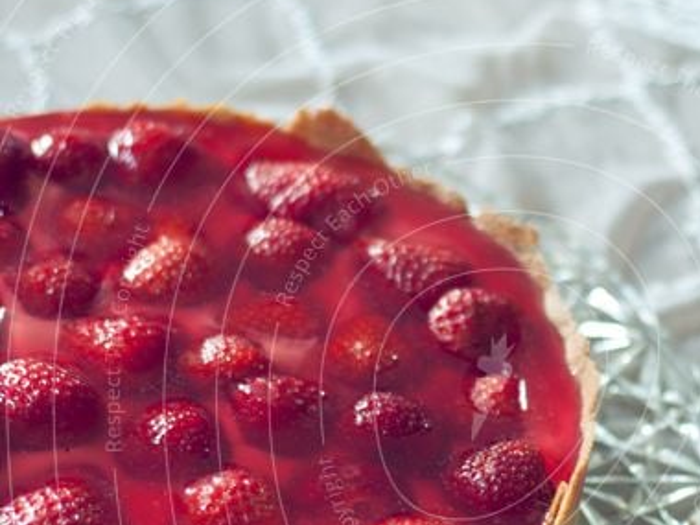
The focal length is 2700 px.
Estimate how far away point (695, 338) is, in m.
0.820
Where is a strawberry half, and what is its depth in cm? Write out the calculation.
Location: (315, 192)
Endpoints: (245, 183), (376, 201)
Size in the image = sqrt((376 - 245)**2 + (201 - 183)**2) = 132 px
Real size ~ 3.7 cm
Depth = focal length * real size / size in the image = 2700 * 3.7 / 132 = 75.7 cm
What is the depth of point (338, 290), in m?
0.740
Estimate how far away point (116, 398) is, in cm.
70.2
